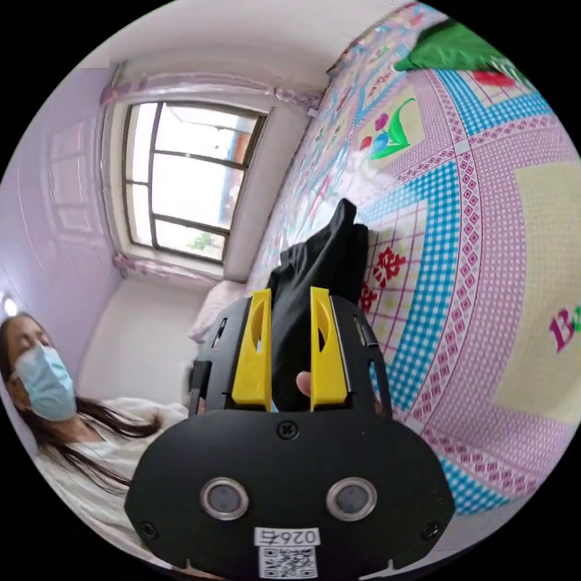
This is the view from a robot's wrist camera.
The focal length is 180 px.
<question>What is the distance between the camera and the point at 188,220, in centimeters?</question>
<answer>243.0 cm</answer>
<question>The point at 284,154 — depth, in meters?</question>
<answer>1.681 m</answer>
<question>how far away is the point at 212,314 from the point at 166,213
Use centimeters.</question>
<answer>178.2 cm</answer>
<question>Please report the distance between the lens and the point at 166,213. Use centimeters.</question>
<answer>227.2 cm</answer>
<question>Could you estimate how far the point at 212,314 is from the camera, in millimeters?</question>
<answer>2460 mm</answer>
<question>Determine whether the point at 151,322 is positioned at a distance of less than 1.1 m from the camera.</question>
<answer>No</answer>
